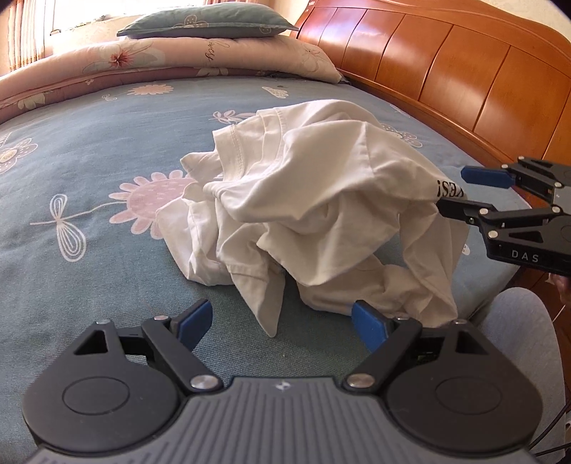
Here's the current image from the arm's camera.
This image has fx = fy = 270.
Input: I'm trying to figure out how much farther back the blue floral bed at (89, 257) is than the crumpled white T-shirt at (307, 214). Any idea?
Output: It's 0.050 m deeper.
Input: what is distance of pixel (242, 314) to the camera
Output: Somewhere near 0.211 m.
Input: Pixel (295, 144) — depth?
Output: Roughly 0.163 m from the viewpoint.
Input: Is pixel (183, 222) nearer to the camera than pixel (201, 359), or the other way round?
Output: It's pixel (201, 359).
